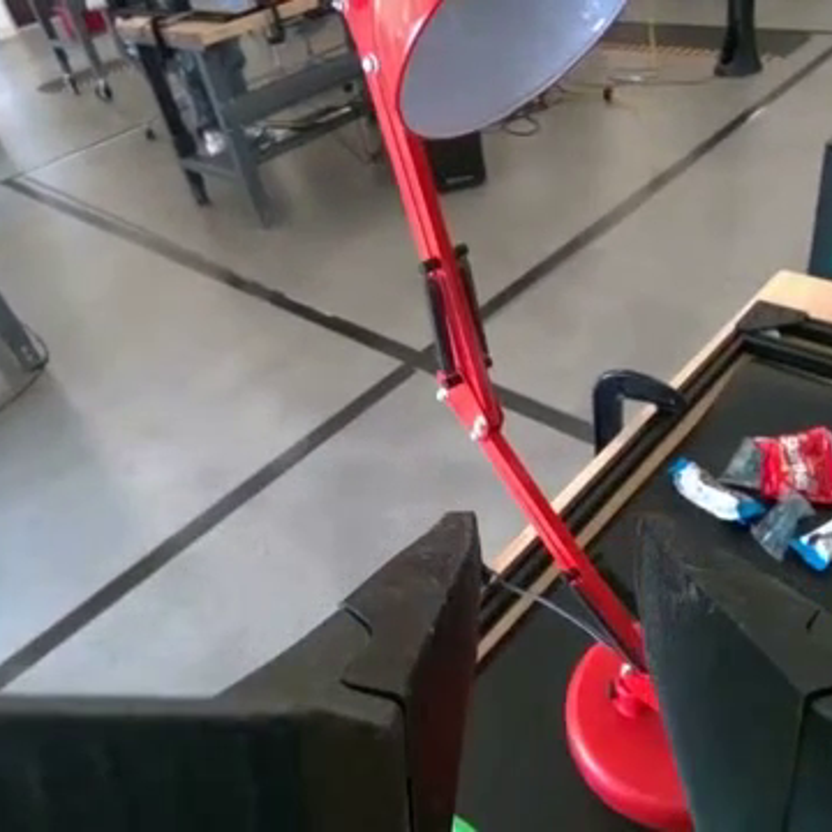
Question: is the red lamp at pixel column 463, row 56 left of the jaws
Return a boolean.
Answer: true

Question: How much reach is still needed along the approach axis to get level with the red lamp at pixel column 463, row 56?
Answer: About 23.9 cm, forward only.

